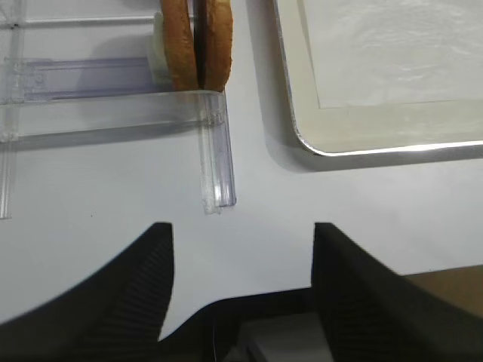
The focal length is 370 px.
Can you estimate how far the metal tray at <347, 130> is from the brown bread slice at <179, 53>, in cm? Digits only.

16.6

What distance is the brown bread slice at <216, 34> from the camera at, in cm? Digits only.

23.8

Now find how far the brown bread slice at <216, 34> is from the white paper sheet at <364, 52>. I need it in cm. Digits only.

17.9

